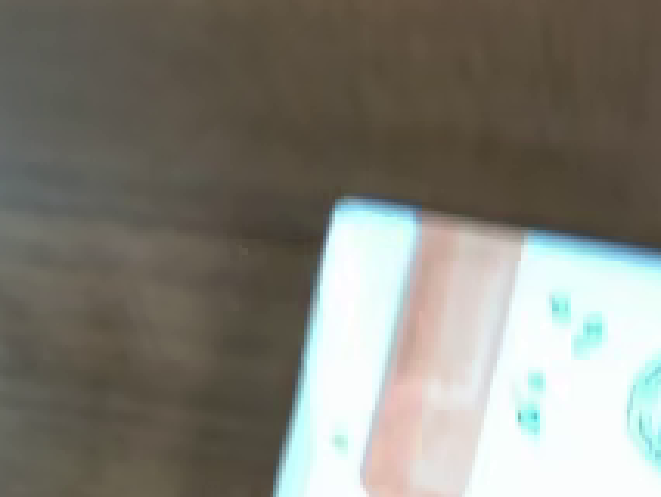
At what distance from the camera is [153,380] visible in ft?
0.757

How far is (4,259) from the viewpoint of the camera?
237mm

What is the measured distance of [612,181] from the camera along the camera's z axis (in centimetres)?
23.4

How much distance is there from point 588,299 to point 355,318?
4.0 cm

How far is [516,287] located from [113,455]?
9.9 centimetres

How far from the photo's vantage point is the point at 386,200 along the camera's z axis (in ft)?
0.773

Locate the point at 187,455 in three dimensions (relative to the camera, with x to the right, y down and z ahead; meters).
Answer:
(-0.033, 0.047, 0.227)

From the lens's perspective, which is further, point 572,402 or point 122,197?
point 122,197

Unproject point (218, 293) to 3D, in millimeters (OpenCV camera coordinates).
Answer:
(-26, 10, 234)

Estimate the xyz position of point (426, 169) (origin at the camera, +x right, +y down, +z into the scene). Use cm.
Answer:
(2.0, -1.7, 23.7)

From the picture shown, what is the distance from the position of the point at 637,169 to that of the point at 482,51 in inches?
1.65

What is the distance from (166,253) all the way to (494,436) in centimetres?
9.0

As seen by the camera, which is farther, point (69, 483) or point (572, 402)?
point (69, 483)

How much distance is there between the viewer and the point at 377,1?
0.245m

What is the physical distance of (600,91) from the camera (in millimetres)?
238

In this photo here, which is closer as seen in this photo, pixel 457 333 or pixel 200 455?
pixel 457 333

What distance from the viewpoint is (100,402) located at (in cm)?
23.0

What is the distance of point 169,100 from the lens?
24.3cm

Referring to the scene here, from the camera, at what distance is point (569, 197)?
0.234 m

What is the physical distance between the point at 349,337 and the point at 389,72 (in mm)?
76
